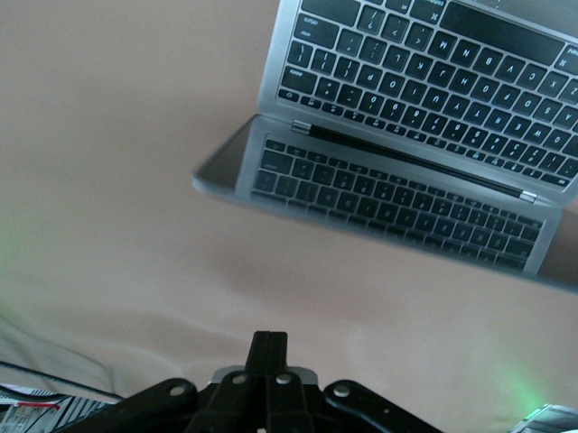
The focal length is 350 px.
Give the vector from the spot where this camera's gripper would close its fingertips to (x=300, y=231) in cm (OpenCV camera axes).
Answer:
(1.9, -5.1, 19.6)

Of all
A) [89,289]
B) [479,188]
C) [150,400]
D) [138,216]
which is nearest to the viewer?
[150,400]

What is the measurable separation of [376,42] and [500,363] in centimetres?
43.0

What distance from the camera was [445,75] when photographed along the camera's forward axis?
0.27 meters

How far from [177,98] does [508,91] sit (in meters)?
0.27

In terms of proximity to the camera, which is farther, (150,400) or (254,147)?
(254,147)

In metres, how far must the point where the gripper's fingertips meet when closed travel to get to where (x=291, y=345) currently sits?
0.31

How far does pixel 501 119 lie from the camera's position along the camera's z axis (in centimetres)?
28.5

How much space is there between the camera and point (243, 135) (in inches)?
12.07

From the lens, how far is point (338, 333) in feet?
1.44

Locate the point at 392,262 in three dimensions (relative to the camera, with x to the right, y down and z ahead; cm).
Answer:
(10.8, 4.4, 37.4)

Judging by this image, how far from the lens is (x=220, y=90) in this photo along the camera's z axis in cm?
28.9

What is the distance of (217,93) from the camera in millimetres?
290

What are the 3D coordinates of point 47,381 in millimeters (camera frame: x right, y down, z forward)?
(-363, 239, 515)

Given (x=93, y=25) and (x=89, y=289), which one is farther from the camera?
(x=89, y=289)

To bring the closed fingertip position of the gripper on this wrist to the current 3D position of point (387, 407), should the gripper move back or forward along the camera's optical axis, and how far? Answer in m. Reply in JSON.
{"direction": "back", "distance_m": 0.063}

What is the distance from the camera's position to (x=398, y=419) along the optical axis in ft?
0.31

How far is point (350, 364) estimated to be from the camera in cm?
47.1

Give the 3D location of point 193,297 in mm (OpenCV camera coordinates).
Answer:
(-117, 92, 418)

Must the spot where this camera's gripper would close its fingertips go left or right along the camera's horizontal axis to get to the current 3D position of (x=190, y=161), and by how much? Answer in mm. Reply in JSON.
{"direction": "left", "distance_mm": 84}

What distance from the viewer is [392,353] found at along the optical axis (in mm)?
454

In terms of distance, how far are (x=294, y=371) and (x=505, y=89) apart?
27.0 cm

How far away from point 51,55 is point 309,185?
0.24 meters

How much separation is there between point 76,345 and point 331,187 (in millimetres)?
423

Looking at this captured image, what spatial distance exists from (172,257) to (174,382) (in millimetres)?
293

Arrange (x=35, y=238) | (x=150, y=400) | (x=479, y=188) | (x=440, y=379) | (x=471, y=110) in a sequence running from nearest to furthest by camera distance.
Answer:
1. (x=150, y=400)
2. (x=471, y=110)
3. (x=479, y=188)
4. (x=35, y=238)
5. (x=440, y=379)

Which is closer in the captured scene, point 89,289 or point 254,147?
point 254,147
